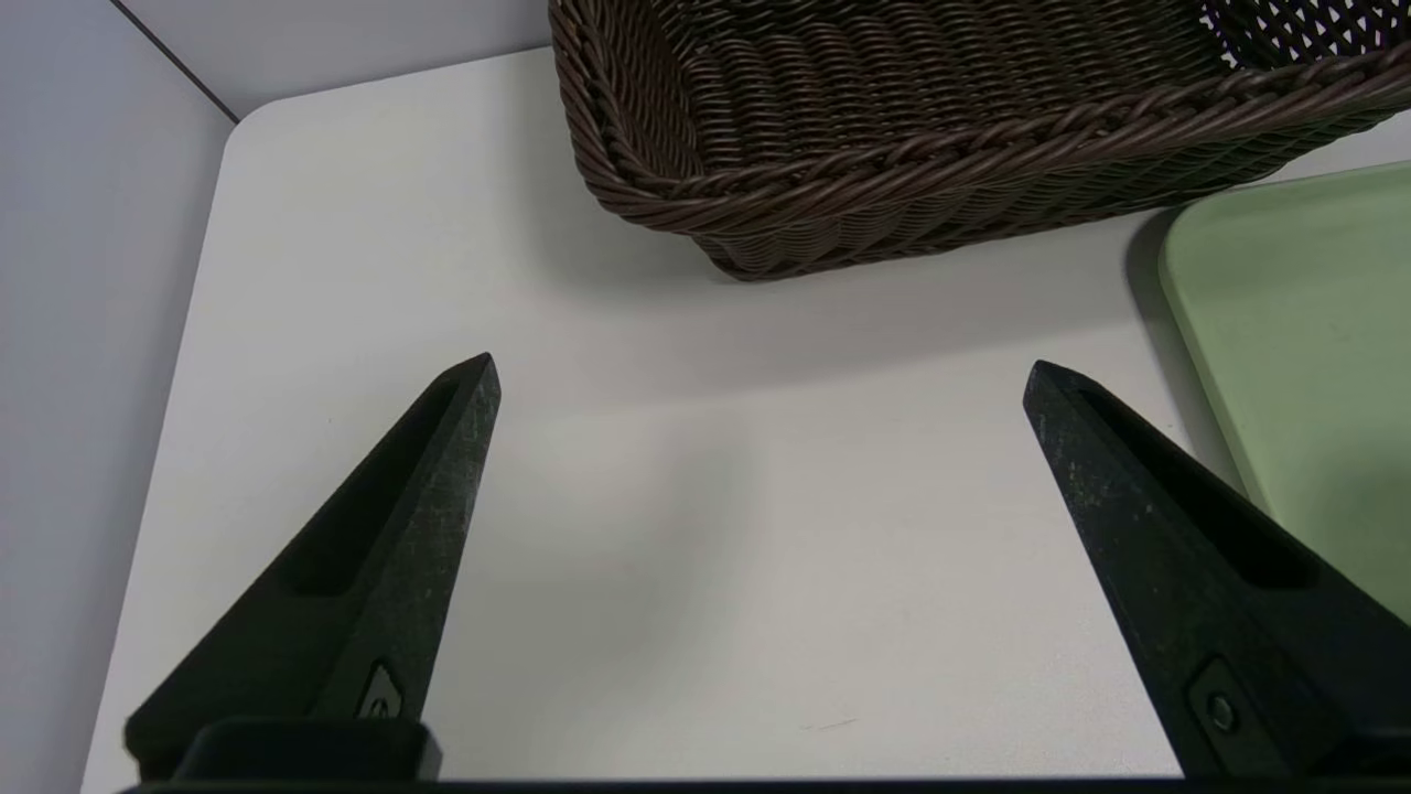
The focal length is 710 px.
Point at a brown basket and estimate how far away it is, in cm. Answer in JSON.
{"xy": [825, 133], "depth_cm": 31.2}
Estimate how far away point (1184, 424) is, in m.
0.256
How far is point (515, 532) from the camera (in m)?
0.275
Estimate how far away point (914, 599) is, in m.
0.245
